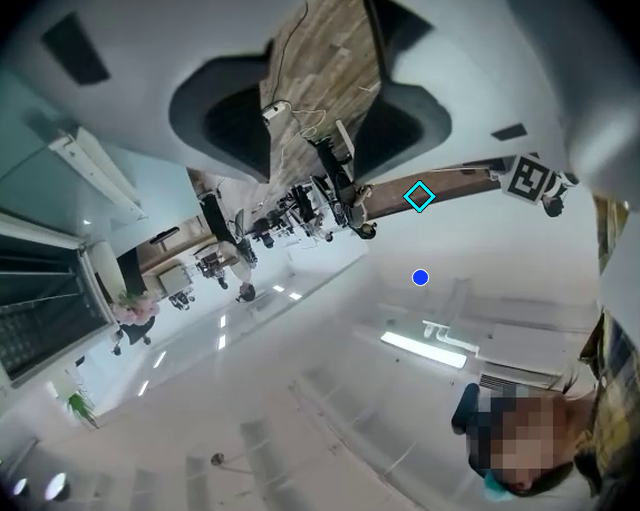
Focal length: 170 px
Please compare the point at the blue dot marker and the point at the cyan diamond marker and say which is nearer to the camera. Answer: the point at the cyan diamond marker
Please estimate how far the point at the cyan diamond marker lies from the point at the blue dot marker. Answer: 1.57 m
